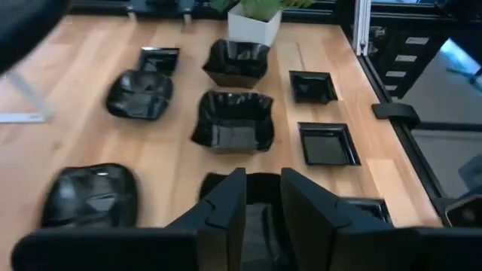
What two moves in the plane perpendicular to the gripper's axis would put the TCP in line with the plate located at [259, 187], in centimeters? 1 cm right; 7 cm down
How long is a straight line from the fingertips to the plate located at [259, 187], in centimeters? 14 cm
